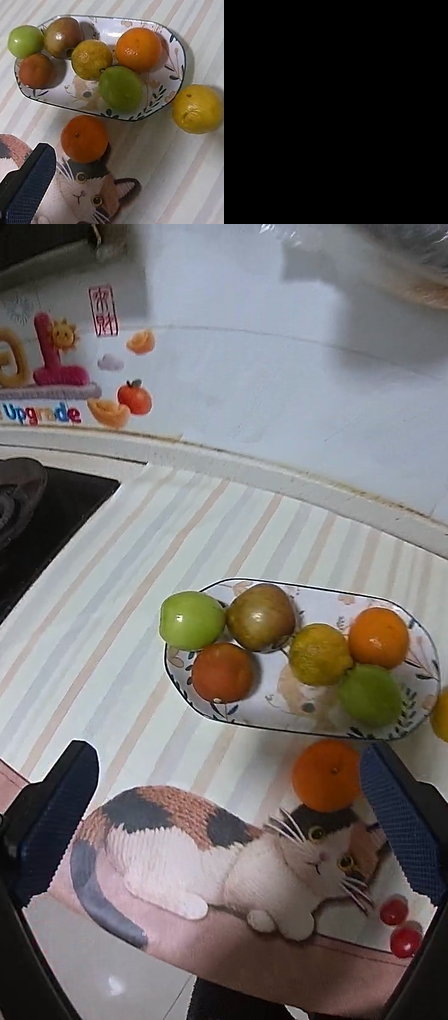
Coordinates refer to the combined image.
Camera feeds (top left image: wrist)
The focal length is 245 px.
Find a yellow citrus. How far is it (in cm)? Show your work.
Position in the image: (197, 109)
Edges: (197, 134), (198, 84)
Apparent size = √((198 − 197)² + (134 − 84)²) = 50 px
Physical size ≈ 6.0 cm
Depth = focal length × physical size ÷ apparent size = 245 × 6.0 ÷ 50 = 29.4 cm
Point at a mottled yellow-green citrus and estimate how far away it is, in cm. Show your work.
Position in the image: (91, 59)
Edges: (76, 74), (105, 44)
Apparent size = √((105 − 76)² + (74 − 44)²) = 42 px
Physical size ≈ 5.8 cm
Depth = focal length × physical size ÷ apparent size = 245 × 5.8 ÷ 42 = 33.8 cm
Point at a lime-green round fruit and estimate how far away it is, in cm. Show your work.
Position in the image: (121, 89)
Edges: (98, 85), (142, 91)
Apparent size = √((142 − 98)² + (91 − 85)²) = 44 px
Physical size ≈ 5.7 cm
Depth = focal length × physical size ÷ apparent size = 245 × 5.7 ÷ 44 = 31.7 cm
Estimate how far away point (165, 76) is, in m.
0.347
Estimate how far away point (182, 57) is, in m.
0.337
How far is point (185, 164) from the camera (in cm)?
30.5
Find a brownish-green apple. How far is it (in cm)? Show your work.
Position in the image: (63, 38)
Edges: (48, 52), (76, 20)
Apparent size = √((76 − 48)² + (52 − 20)²) = 43 px
Physical size ≈ 6.3 cm
Depth = focal length × physical size ÷ apparent size = 245 × 6.3 ÷ 43 = 35.9 cm
